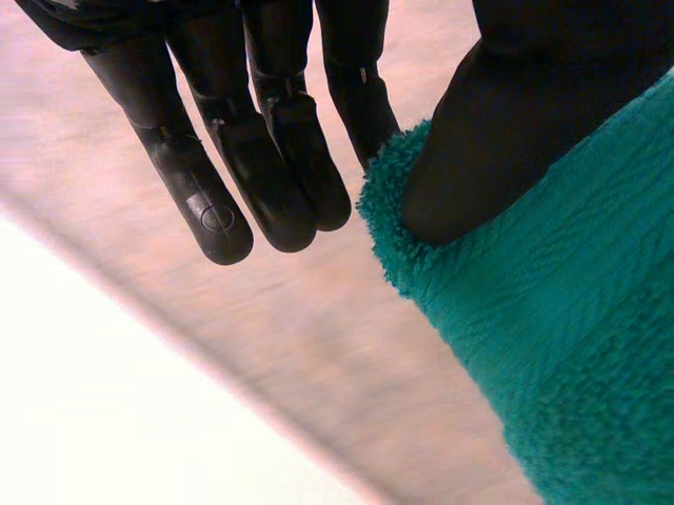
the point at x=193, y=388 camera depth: 44.7 cm.
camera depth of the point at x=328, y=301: 48.1 cm.
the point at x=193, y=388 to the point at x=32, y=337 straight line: 18.5 cm.
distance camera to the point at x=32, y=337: 44.6 cm.
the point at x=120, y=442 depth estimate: 39.1 cm.
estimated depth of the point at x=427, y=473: 44.0 cm.
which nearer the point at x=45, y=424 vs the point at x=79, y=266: The point at x=45, y=424.
